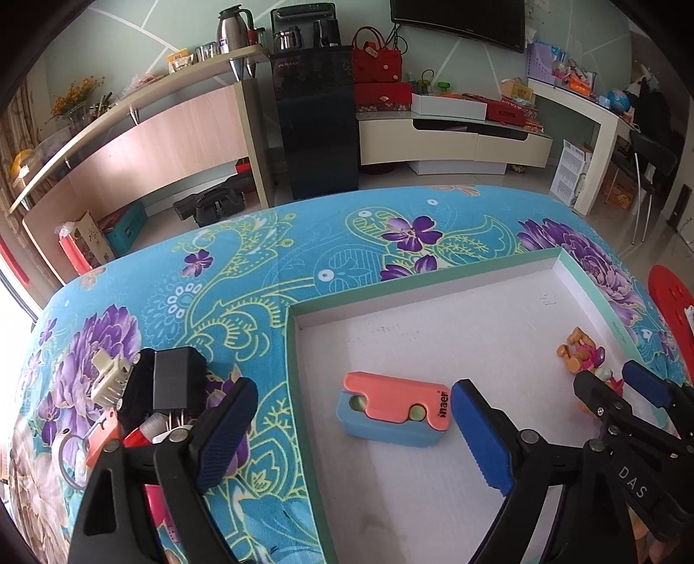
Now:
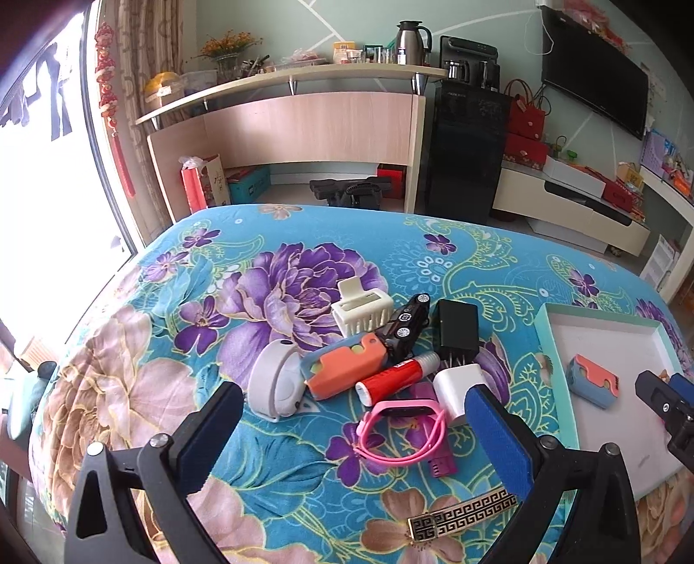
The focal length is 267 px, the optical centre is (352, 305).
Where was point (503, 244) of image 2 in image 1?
[280, 225]
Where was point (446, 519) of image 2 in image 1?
out of view
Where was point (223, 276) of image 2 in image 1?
[55, 369]
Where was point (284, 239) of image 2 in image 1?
[87, 313]
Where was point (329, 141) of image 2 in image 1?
[181, 156]
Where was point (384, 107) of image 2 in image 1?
[224, 103]
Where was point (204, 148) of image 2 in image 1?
[77, 207]
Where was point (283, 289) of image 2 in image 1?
[82, 370]
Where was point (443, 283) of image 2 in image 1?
[185, 318]
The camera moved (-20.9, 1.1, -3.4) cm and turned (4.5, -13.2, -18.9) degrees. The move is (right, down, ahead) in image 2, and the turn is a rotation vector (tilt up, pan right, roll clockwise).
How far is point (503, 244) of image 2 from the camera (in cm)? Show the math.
Same point in image 1: (280, 225)
Lens distortion: too large to triangulate
Depth ≈ 34.5 cm
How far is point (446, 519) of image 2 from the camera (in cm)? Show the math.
Same point in image 1: out of view, so can't triangulate
Depth ≈ 12.3 cm
